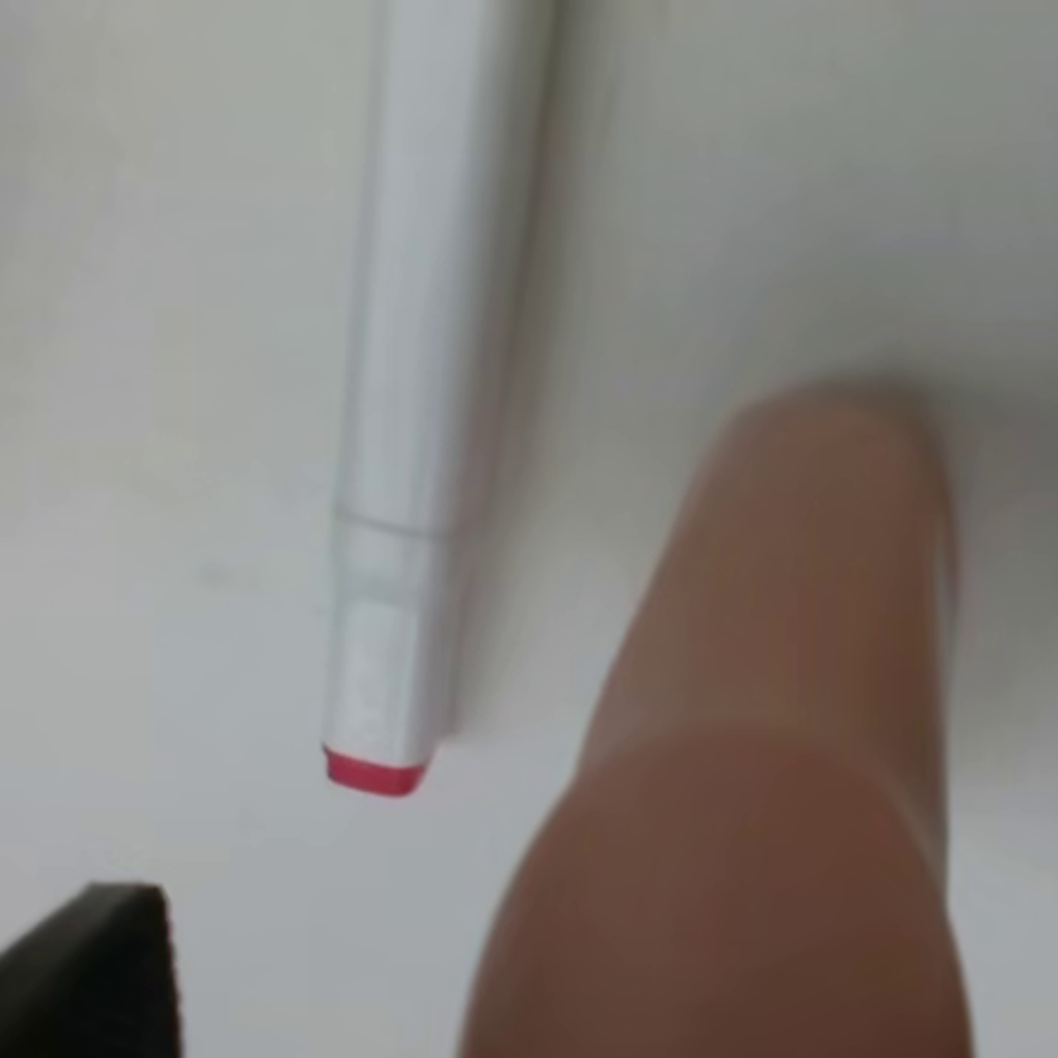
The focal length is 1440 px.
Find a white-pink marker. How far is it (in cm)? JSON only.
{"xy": [461, 61], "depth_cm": 13.8}
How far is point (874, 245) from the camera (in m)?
0.15
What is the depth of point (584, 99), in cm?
14.9
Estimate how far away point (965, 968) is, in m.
0.18
